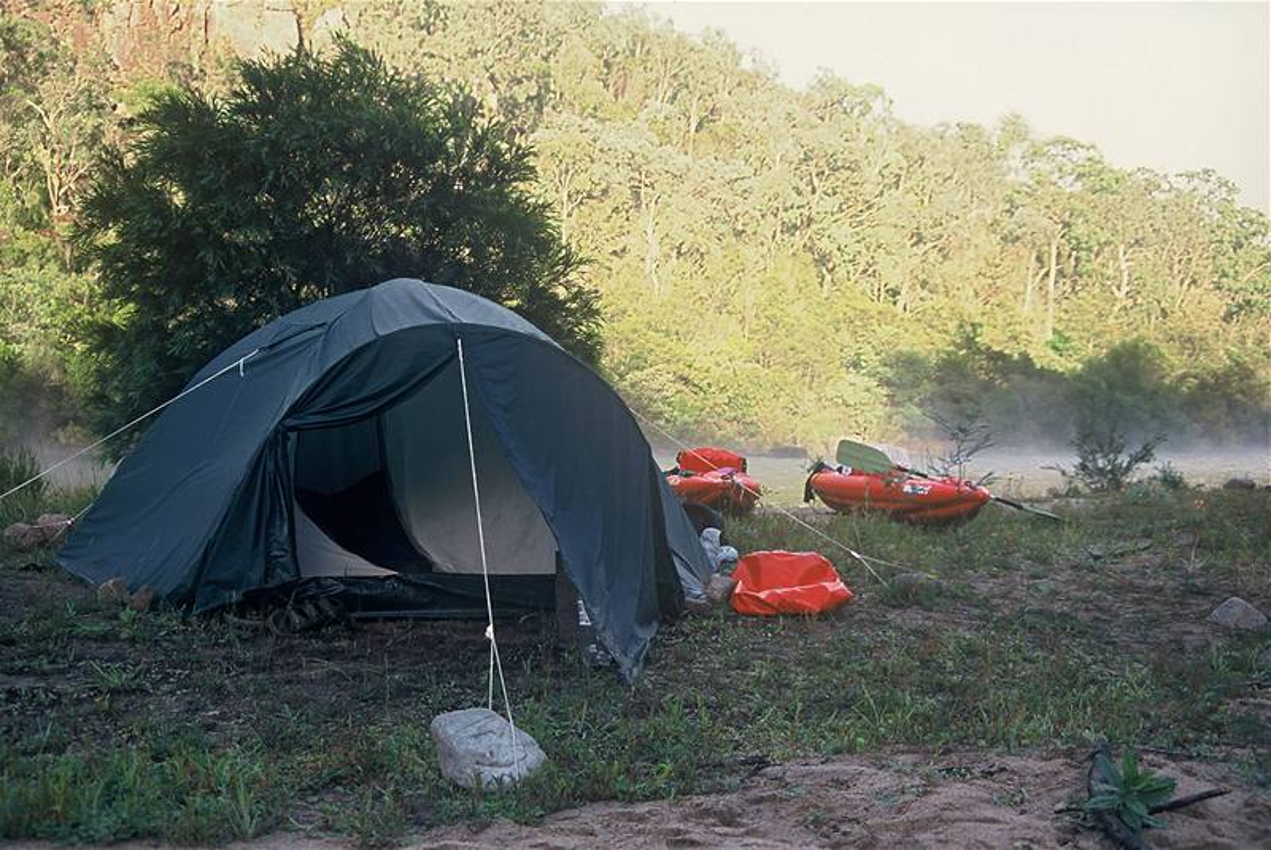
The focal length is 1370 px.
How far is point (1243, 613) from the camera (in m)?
7.715
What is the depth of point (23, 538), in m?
8.977
